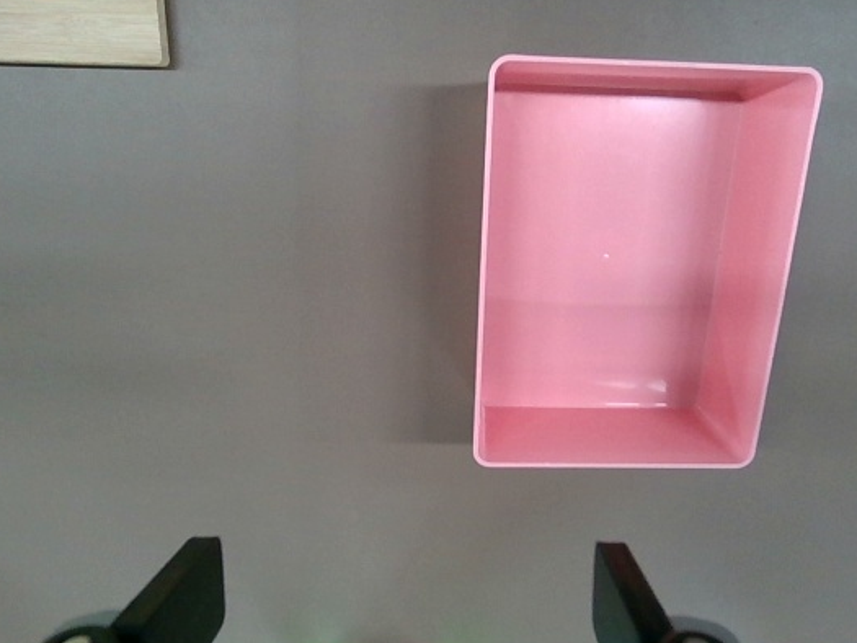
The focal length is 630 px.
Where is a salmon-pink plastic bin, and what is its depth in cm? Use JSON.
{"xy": [645, 181], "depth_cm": 56.3}
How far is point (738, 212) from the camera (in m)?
0.557
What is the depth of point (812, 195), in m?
0.572
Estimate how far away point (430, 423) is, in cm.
62.5
